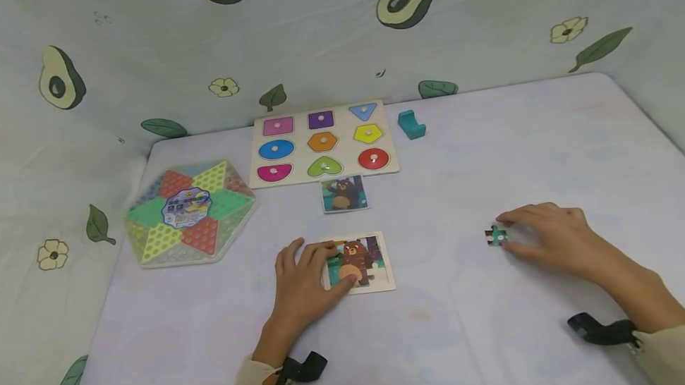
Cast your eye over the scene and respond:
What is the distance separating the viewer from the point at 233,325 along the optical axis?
48.5cm

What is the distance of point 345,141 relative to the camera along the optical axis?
26.84 inches

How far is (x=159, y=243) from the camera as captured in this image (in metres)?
0.56

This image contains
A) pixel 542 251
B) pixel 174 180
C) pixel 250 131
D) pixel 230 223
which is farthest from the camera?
pixel 250 131

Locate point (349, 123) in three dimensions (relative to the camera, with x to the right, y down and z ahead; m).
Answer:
(0.012, -0.165, 0.710)

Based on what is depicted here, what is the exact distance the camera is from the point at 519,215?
503 millimetres

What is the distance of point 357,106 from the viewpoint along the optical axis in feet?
2.42

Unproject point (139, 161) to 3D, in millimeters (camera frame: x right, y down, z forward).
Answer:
(-472, -82, 699)

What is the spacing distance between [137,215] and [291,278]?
0.37 m

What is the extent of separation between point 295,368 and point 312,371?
0.03m

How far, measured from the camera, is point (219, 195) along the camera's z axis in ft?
2.04

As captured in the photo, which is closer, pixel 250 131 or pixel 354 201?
pixel 354 201

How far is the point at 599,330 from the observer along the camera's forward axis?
421mm

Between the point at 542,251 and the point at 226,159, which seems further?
the point at 226,159

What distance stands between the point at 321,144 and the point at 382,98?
0.601 ft

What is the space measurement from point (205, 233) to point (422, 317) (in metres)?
0.39

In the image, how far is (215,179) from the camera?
645 millimetres

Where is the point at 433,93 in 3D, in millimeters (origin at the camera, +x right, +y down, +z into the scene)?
(191, -236, 732)

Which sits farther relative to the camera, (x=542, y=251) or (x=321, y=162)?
(x=321, y=162)

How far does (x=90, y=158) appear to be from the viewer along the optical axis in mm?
560

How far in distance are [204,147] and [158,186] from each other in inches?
5.59

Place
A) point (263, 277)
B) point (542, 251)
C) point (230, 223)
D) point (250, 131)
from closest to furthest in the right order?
point (542, 251), point (263, 277), point (230, 223), point (250, 131)

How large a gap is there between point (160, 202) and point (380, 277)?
46.0 cm
